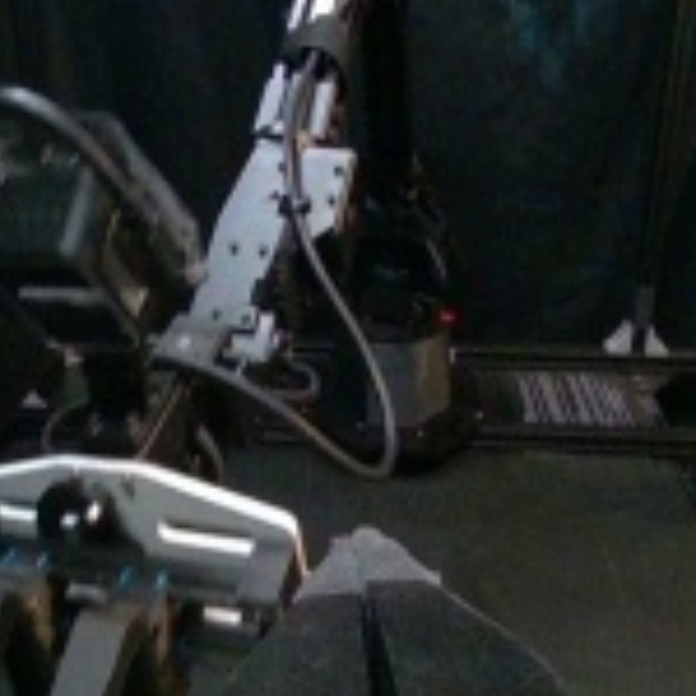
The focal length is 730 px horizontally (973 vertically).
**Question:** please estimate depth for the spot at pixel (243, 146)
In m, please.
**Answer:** That's 0.941 metres.

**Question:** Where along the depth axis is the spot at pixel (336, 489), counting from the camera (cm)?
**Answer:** That's 76.1 centimetres.

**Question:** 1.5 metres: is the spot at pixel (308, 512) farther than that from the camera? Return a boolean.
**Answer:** False

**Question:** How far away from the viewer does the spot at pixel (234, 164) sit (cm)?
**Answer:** Looks like 94.5 centimetres.

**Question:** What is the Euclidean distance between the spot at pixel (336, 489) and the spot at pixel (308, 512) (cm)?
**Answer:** Roughly 4.4 centimetres.

